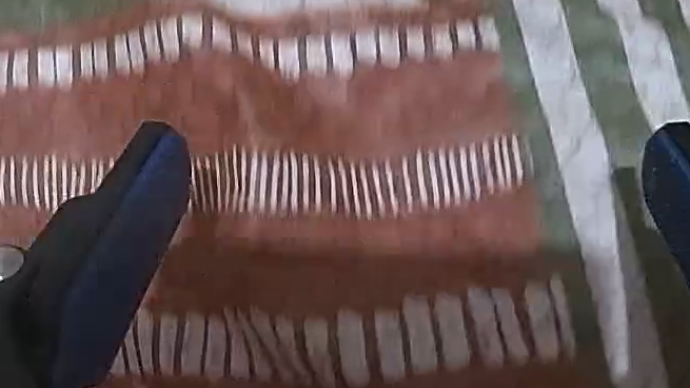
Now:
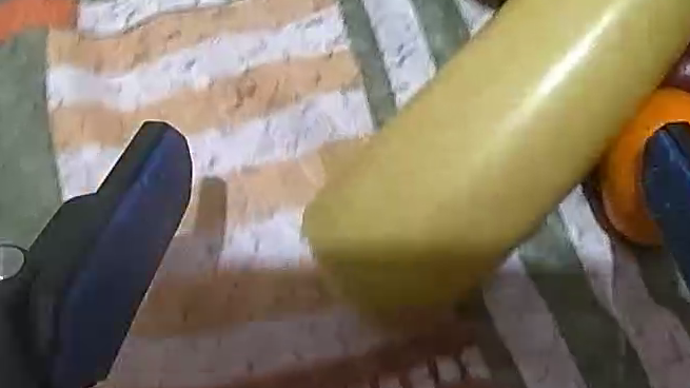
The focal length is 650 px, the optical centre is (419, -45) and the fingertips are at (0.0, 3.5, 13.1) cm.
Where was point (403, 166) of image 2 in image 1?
out of view
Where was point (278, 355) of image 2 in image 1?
out of view
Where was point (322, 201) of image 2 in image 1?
out of view
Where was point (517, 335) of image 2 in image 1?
[528, 11]
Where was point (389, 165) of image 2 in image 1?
out of view
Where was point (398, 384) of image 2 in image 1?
[421, 37]
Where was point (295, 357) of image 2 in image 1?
out of view
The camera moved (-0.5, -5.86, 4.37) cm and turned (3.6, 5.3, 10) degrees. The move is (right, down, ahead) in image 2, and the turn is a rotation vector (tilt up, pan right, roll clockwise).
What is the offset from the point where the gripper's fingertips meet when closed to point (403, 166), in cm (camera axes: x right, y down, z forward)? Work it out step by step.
In image 1: out of view, so can't triangulate
Estimated depth ≈ 11.1 cm
Right of the camera ≈ -0.3 cm
Down from the camera ≈ 3.8 cm
From the fingertips = (right, down, depth) - fingertips = (-0.3, 3.8, 11.1) - (0.0, 3.5, 13.1) = (-0.3, 0.3, -2.0) cm
Would closing now pinch that exact spot? yes
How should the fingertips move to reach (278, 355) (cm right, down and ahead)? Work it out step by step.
In image 1: out of view, so can't triangulate
Estimated depth ≈ 11.5 cm
Right of the camera ≈ -2.9 cm
Down from the camera ≈ 8.4 cm
From the fingertips = (right, down, depth) - fingertips = (-2.9, 8.4, 11.5) - (0.0, 3.5, 13.1) = (-2.9, 4.9, -1.6) cm
Would closing now pinch that exact spot? no
